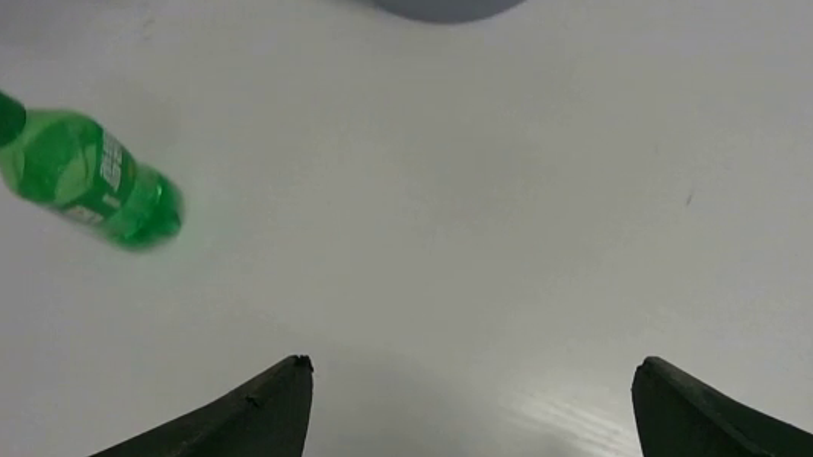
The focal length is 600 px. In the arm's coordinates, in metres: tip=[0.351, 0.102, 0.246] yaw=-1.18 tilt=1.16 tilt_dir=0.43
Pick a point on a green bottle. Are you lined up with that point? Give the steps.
Green bottle: pixel (93, 183)
Going straight down, the gripper lands at: (517, 429)
Offset right in the image ≈ -0.255 m
Offset up in the image ≈ 0.146 m
Image right, in the arm's axes = (cos(yaw), sin(yaw)) = (cos(-1.18), sin(-1.18)) = (0.381, -0.925)
Image up, in the arm's axes = (-sin(yaw), cos(yaw)) = (0.925, 0.381)
Move = offset right × image right + offset up × image up = -0.255 × (0.381, -0.925) + 0.146 × (0.925, 0.381) = (0.038, 0.292) m
Goal = tip + move = (0.351, 0.102) + (0.038, 0.292) = (0.389, 0.394) m
Length of the move = √(0.038² + 0.292²) = 0.294 m
Lined up (within 0.02 m)? 0.294 ≥ 0.02, so no
